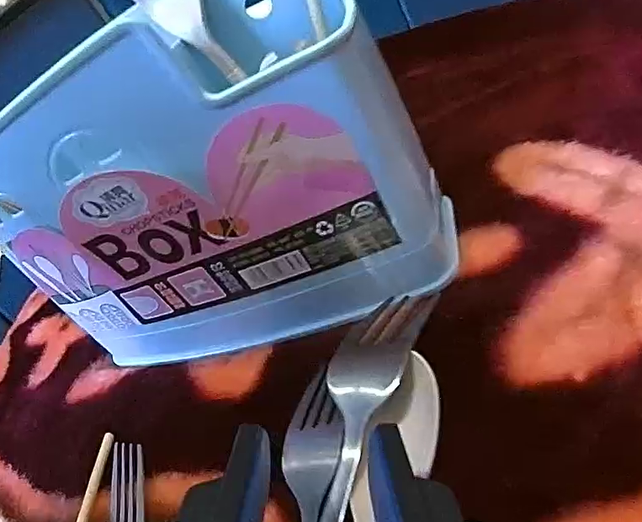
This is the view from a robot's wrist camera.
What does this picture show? A light blue plastic utensil box with a pink label stands on a dark red patterned cloth, with metal forks, a pale utensil and a wooden stick lying in front of it near the dark gripper fingers.
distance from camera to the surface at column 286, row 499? 15.2 cm
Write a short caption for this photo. Utensil box and cutlery on patterned cloth
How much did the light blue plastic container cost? Can't tell from the photo.
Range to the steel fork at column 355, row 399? 15.3 cm
